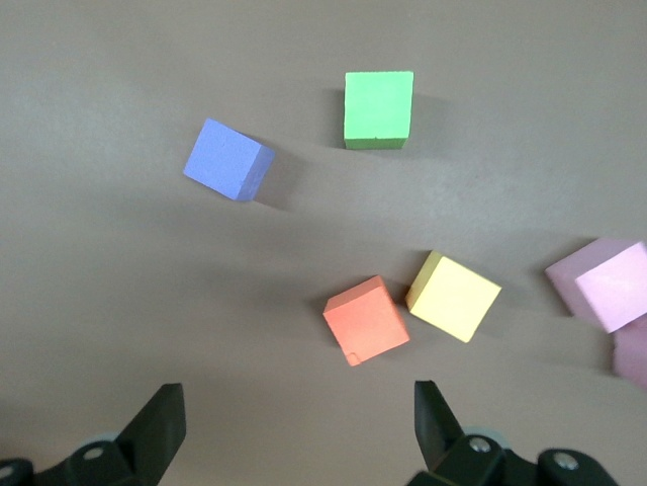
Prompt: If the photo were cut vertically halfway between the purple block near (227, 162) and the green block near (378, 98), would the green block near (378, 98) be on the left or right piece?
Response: Right.

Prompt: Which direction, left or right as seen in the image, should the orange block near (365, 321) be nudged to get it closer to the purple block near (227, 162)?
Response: Left.

